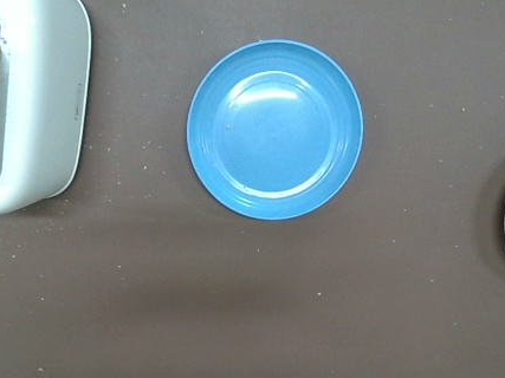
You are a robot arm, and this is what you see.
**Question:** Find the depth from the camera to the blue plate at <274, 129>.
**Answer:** Around 53 cm.

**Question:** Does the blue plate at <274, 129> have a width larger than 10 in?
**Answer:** No.

